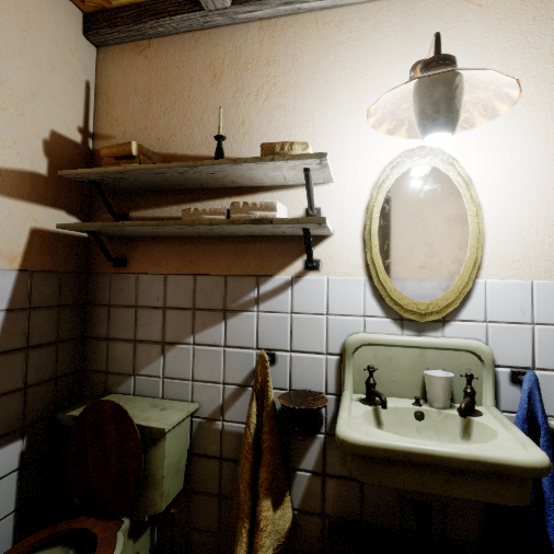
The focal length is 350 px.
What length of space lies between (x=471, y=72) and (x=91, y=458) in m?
2.17

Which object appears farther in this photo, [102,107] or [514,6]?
[102,107]

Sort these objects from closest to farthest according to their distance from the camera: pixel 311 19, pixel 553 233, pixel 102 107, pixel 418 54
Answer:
pixel 553 233 → pixel 418 54 → pixel 311 19 → pixel 102 107

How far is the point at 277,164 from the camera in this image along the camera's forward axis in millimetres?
1431

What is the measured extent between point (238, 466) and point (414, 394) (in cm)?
88

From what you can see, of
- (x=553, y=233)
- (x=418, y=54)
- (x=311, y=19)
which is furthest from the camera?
(x=311, y=19)

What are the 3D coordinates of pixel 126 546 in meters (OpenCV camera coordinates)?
(-0.66, 1.18, 1.58)

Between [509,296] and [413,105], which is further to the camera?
[509,296]

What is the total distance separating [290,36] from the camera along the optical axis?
1.74 metres

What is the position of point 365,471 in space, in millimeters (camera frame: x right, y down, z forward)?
(283, 622, 1151)

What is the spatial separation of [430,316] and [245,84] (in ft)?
4.81

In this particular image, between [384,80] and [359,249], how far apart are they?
2.65ft

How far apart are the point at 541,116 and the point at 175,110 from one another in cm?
175

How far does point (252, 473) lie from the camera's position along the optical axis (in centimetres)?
158

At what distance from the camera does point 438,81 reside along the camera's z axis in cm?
124

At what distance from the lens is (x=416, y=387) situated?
61.3 inches

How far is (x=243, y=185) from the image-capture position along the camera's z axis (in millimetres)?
1759

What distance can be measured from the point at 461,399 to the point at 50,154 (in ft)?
7.40

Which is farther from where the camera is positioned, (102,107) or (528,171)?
(102,107)

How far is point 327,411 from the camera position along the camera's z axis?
5.50 feet

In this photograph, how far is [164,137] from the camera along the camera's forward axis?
190 cm

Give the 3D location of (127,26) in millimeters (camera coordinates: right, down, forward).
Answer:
(-816, -1366, 1855)

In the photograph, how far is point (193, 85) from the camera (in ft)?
6.13
